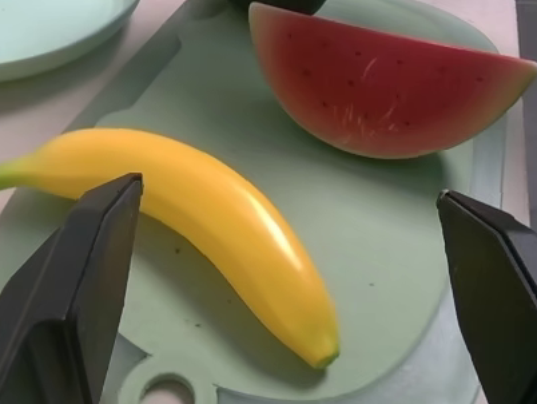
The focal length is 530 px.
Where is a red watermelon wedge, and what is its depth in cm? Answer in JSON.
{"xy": [378, 94], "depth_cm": 24.1}
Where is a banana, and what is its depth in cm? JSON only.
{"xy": [195, 194], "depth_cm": 21.0}
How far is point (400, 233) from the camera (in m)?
0.238
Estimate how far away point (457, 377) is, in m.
0.195
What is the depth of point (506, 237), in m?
0.098
